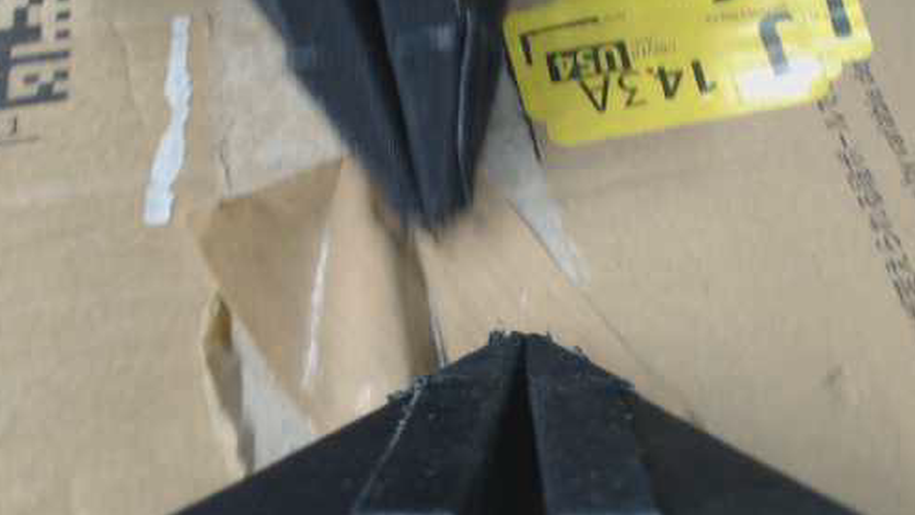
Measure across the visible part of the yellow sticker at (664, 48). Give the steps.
True size ≈ 6.0 cm
Opposite edges: (516, 75), (862, 13)
Size in the image = √((862 - 516)² + (75 - 13)²) = 352 px
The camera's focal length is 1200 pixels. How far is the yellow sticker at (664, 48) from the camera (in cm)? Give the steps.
Depth = focal length · true size / size in the image = 1200 · 6.0 / 352 = 20.5 cm
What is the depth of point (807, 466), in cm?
15.9
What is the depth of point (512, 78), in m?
0.198
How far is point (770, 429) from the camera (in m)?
0.162
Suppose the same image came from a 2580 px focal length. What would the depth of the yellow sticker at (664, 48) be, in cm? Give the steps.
Depth = focal length · true size / size in the image = 2580 · 6.0 / 352 = 44.0 cm
